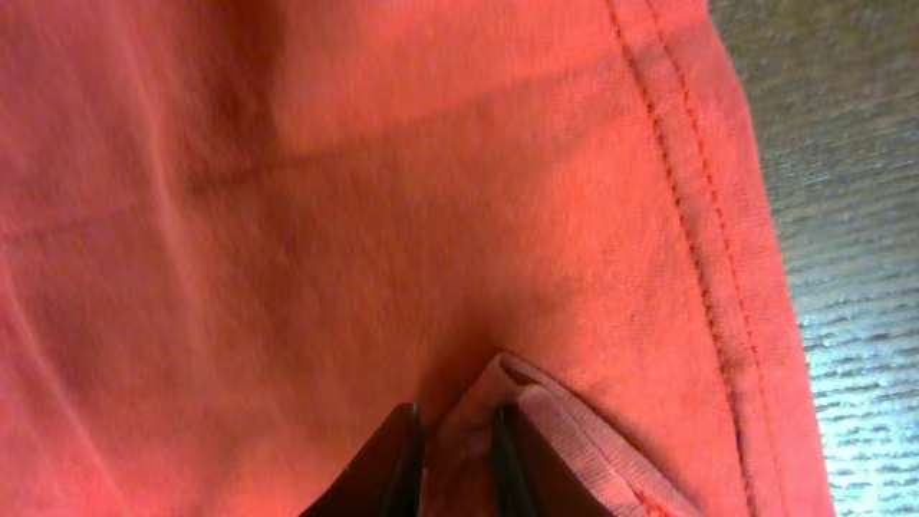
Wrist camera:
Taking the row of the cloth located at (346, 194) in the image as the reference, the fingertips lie below it.
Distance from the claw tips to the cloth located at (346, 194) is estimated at 0.052 meters.
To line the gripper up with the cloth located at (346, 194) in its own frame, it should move 0.022 meters left and 0.043 meters up.
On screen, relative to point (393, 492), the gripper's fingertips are higher.
